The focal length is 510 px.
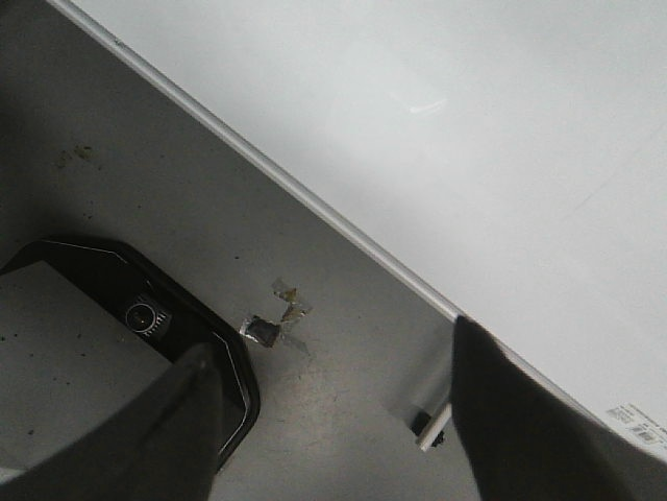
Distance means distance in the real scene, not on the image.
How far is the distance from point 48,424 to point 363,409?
2.147 ft

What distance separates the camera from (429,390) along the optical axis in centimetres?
110.7

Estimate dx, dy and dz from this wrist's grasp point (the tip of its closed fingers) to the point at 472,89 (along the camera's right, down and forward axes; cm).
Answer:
(8.2, -12.1, 19.2)

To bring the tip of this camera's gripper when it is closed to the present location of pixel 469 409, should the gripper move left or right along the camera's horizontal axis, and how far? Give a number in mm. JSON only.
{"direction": "right", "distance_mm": 25}

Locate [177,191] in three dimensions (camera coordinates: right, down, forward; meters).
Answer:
(-0.330, -0.102, 1.114)

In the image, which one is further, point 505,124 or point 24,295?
point 24,295

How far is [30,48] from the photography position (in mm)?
1123

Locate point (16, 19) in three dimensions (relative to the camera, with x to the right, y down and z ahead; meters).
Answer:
(-0.685, -0.478, 1.127)

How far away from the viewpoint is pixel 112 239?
108.8cm

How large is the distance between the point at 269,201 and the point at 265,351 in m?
0.321

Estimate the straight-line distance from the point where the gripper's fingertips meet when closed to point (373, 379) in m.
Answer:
1.026

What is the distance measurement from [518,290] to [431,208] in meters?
0.090

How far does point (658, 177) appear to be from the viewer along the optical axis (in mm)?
287

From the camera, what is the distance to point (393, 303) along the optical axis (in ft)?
3.680

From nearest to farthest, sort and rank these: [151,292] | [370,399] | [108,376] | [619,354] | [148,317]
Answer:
1. [619,354]
2. [108,376]
3. [148,317]
4. [151,292]
5. [370,399]

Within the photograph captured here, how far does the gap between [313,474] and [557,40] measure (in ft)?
3.313

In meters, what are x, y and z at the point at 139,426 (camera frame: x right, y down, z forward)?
(-0.029, 0.028, 0.079)

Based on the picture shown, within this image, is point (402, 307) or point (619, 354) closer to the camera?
point (619, 354)

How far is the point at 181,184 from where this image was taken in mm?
1116

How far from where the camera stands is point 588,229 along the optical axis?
0.328 m

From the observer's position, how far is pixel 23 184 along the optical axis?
1.086 metres

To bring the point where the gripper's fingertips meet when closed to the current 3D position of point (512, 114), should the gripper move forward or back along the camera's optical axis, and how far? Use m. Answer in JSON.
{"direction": "forward", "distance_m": 0.189}

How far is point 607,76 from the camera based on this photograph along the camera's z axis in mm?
269

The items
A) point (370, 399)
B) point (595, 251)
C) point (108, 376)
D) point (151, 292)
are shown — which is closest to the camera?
point (595, 251)

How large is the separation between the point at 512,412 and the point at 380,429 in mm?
1079

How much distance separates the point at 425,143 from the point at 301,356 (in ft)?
2.698

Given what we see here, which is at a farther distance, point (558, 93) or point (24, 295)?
point (24, 295)
